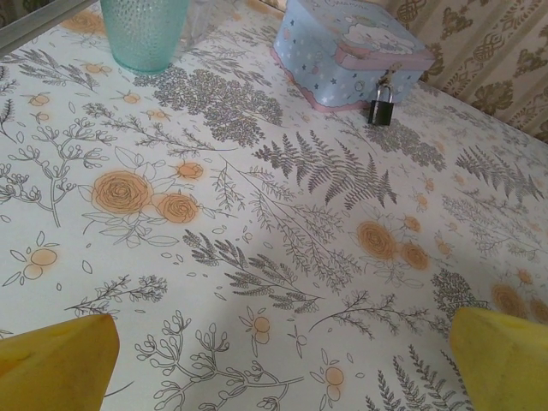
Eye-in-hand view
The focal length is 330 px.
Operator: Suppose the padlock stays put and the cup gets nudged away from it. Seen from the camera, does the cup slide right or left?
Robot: left
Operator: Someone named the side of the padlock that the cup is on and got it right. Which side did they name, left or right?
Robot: left
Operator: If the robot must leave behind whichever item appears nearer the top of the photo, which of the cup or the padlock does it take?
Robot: the padlock
